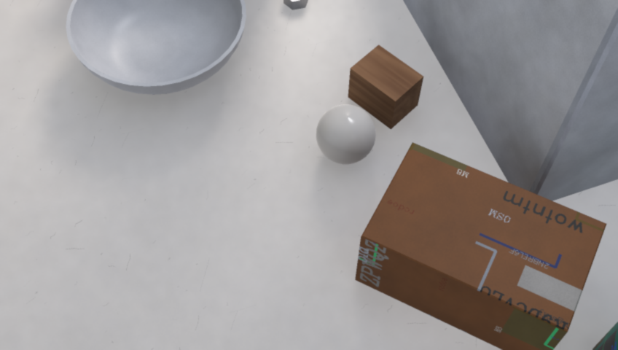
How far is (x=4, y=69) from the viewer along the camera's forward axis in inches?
24.22

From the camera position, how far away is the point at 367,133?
54.2 cm

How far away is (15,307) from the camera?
1.674 ft

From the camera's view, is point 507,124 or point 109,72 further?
point 109,72

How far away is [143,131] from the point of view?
1.918ft

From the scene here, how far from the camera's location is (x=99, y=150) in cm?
57.5

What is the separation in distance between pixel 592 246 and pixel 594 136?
2.85 inches

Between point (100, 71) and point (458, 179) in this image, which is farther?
point (100, 71)

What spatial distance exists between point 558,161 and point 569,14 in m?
0.111

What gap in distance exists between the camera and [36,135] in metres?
0.582

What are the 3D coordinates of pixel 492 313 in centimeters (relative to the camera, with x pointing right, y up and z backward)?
(10.9, -8.3, -46.4)

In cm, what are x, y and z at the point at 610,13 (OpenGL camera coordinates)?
(15.1, 8.1, -39.1)

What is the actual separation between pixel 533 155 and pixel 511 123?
0.097 feet

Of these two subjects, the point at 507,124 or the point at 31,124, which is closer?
the point at 507,124

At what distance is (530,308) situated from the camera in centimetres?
44.4

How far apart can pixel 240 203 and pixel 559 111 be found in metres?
0.224

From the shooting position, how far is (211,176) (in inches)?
22.20
